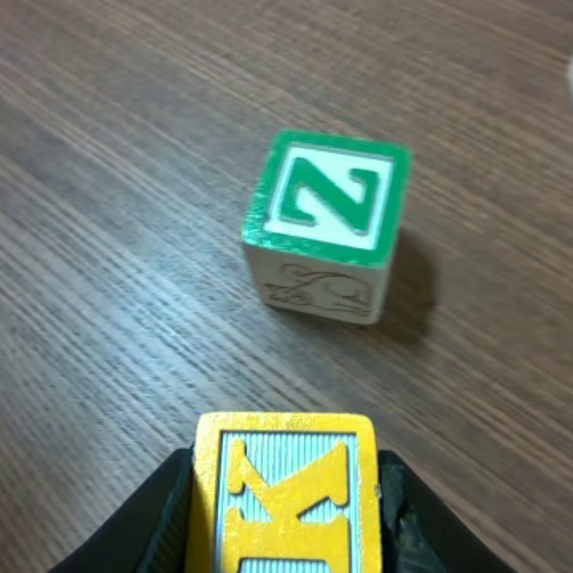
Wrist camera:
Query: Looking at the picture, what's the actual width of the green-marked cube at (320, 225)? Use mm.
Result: 31 mm.
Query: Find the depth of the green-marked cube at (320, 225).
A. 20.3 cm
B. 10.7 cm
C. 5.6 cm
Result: B.
